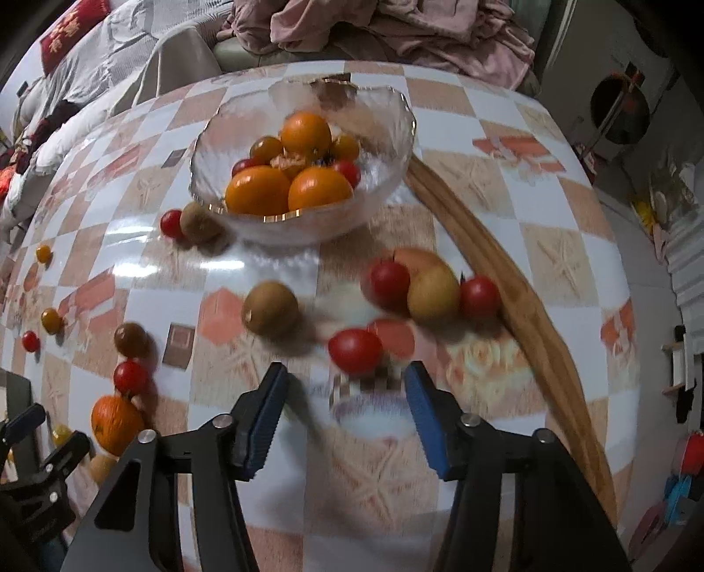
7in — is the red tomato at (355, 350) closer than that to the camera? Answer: Yes.
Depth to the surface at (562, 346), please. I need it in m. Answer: Close to 0.11m.
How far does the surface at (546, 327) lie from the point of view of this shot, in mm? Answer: Roughly 118mm.
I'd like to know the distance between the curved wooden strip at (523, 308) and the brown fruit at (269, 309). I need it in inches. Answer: About 5in, straight-line.
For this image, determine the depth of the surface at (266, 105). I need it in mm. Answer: That's 143mm.
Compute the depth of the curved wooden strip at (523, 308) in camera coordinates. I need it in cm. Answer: 12cm or so.
